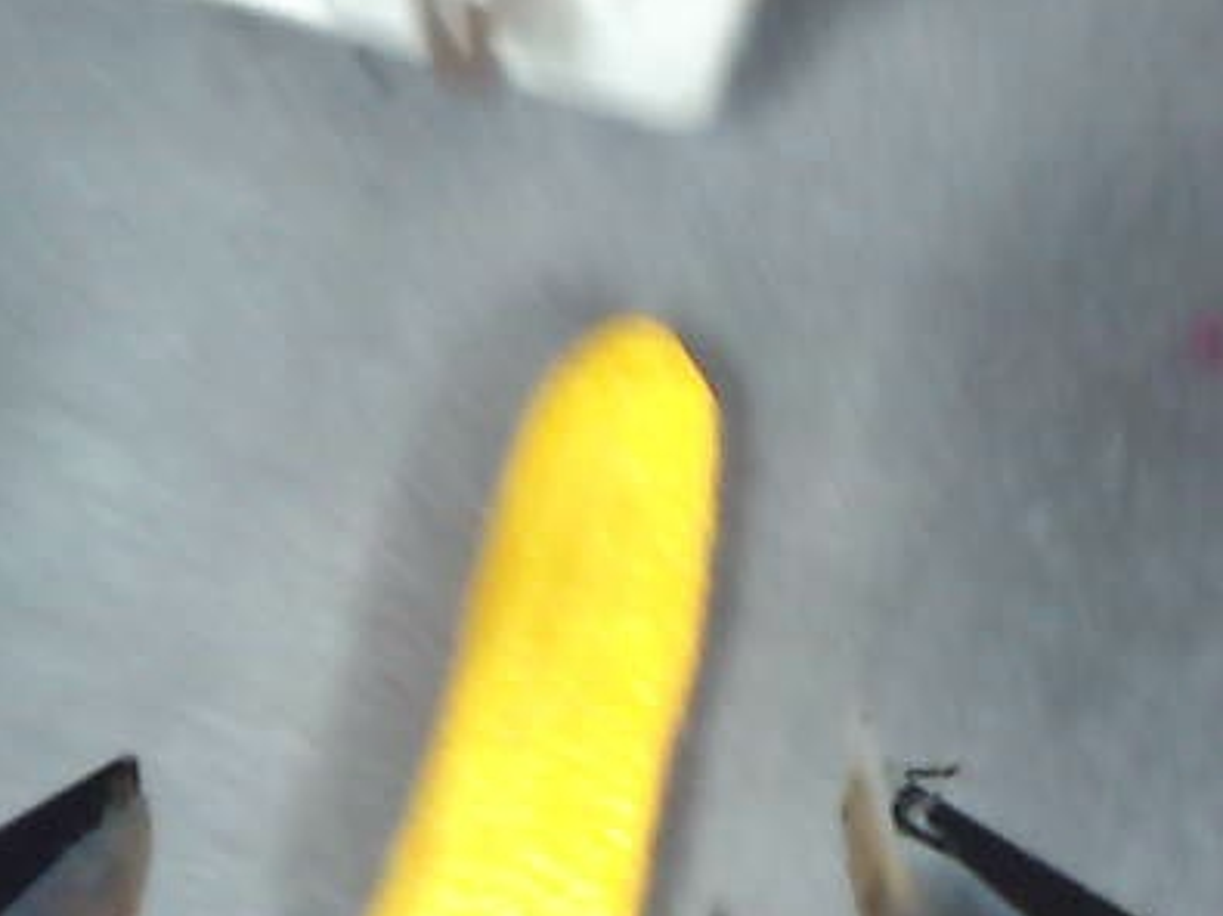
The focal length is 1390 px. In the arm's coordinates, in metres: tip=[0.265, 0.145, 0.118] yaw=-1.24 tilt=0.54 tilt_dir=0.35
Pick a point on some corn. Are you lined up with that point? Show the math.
Corn: pixel (543, 753)
Where the gripper would land: (507, 787)
Error right in the image ≈ 0.005 m
Error up in the image ≈ 0.006 m
Image right, in the arm's axes = (cos(yaw), sin(yaw)) = (cos(-1.24), sin(-1.24)) = (0.325, -0.946)
Image up, in the arm's axes = (-sin(yaw), cos(yaw)) = (0.946, 0.325)
Move = error right * image right + error up * image up = 0.005 * (0.325, -0.946) + 0.006 * (0.946, 0.325) = (0.007, -0.003) m
New position = tip + move = (0.265, 0.145) + (0.007, -0.003) = (0.272, 0.142) m
Distance to move = sqrt(0.007^2 + (-0.003)^2) = 0.008 m
Lined up (within 0.02 m)? 0.008 < 0.02, so yes
